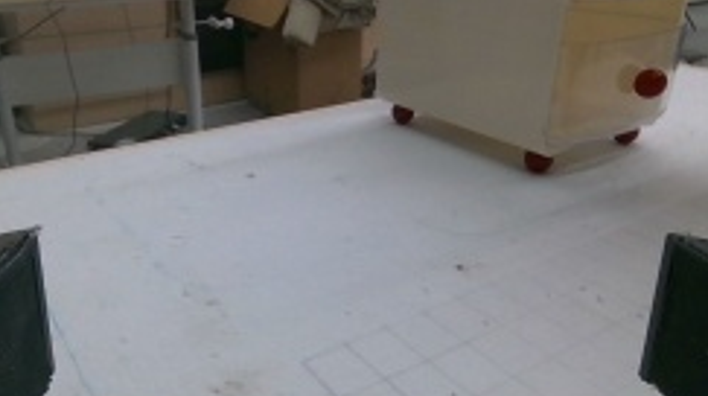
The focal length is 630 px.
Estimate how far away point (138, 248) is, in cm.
32.6
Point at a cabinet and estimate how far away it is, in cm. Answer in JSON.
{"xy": [522, 7], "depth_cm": 36.5}
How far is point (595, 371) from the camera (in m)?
0.232
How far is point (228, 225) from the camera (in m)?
0.347
